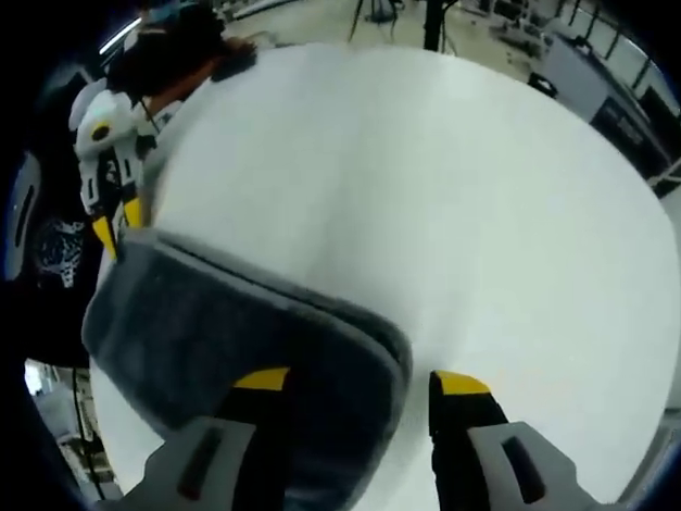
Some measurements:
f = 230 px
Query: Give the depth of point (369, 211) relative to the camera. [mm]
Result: ~164 millimeters
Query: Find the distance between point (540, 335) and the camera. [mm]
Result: ~116 millimeters
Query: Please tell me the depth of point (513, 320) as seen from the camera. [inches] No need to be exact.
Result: ~5 inches
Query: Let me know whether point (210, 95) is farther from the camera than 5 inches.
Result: yes
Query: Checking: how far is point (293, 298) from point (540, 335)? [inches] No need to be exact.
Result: ~7 inches
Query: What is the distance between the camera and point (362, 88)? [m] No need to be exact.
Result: ~0.21 meters
